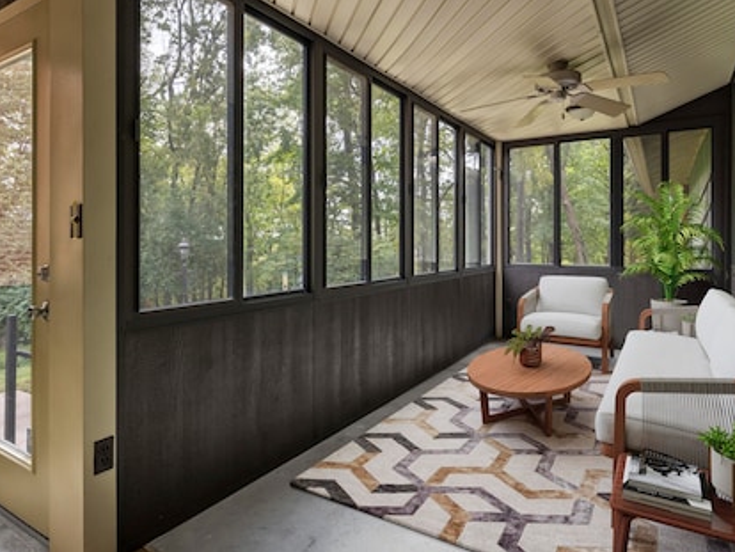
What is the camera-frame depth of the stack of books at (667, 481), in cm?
170.7
